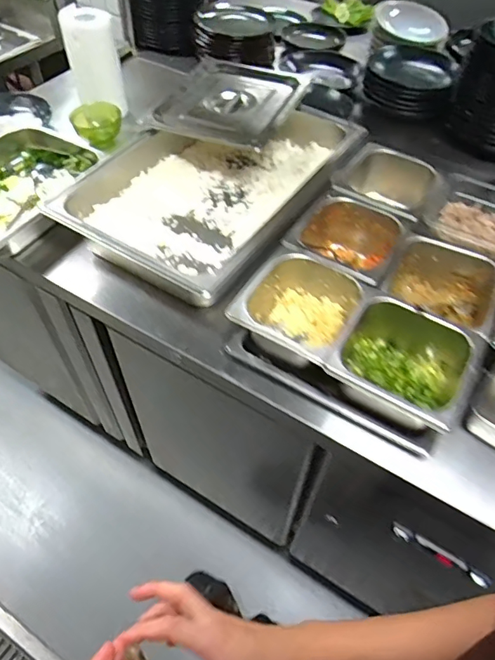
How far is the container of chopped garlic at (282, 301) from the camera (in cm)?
71.0
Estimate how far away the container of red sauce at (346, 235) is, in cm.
79.9
